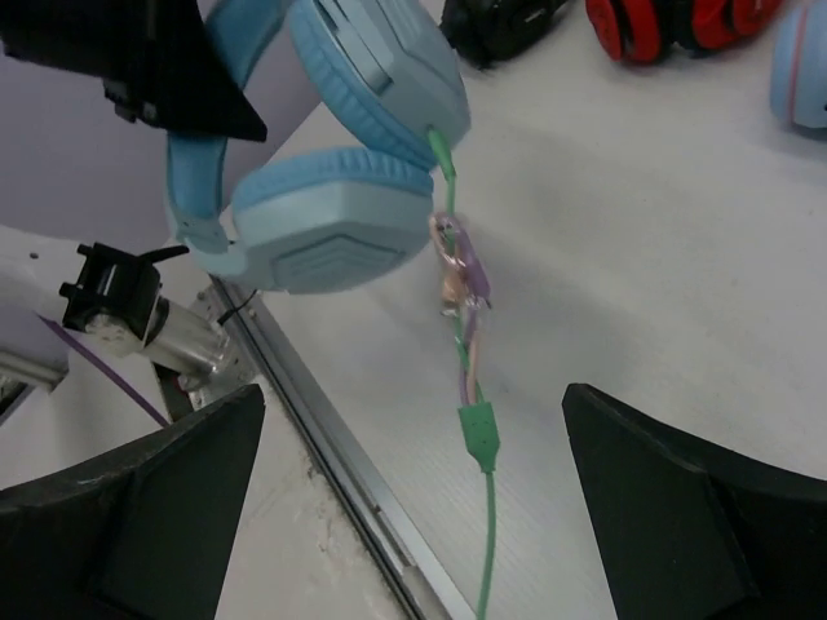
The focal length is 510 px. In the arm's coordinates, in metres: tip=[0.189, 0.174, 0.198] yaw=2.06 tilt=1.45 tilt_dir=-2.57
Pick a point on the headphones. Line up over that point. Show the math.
Headphones: pixel (636, 31)
Spot straight below the gripper: (602, 520)
Offset right in the image ≈ 0.113 m
Offset up in the image ≈ 0.353 m
Image right, in the arm's axes = (cos(yaw), sin(yaw)) = (cos(2.06), sin(2.06)) = (-0.470, 0.883)
Image up, in the arm's axes = (-sin(yaw), cos(yaw)) = (-0.883, -0.470)
Move = offset right · image right + offset up · image up = 0.113 · (-0.470, 0.883) + 0.353 · (-0.883, -0.470) = (-0.365, -0.066) m
New position = tip + move = (0.189, 0.174) + (-0.365, -0.066) = (-0.176, 0.108) m
Distance to move = √((-0.365)² + (-0.066)²) = 0.371 m
Lined up before moving (within 0.02 m)? 0.371 ≥ 0.02, so no
